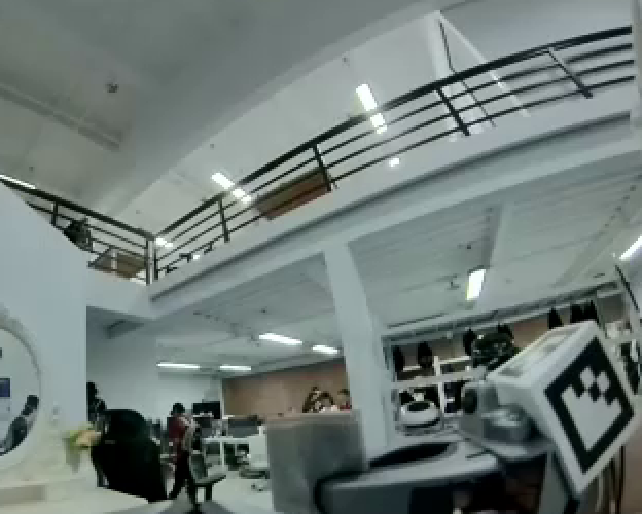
<question>What's the depth to point (258, 278)? (in m) A rough figure will do. Tell me briefly.</question>
<answer>I'd estimate 3.3 m.</answer>
<question>How much distance separates the camera from point (196, 258)? (in m) A rough figure will do. Tell me briefly.</question>
<answer>That's 3.8 m.</answer>
<question>Is it point (27, 356) or point (163, 313) that's farther from the camera? Tell me briefly.</question>
<answer>That would be point (163, 313).</answer>
<question>What's the range from the camera to point (252, 231)? (in m) A rough figure will do. Tell me briefly.</question>
<answer>About 3.3 m.</answer>
<question>How far is point (196, 258) to point (252, 231)? (in m) A rough figure will do. Tell me briefly.</question>
<answer>Just about 1.0 m.</answer>
<question>How far away does point (122, 369) sit from the point where this was shot? (in m) A rough figure will do. Tell me briefly.</question>
<answer>Somewhere near 3.9 m.</answer>
<question>Estimate the real-world distance between point (27, 356) and point (21, 142). (in m) A rough figure will do. Tell me briefly.</question>
<answer>Best guess: 5.2 m.</answer>
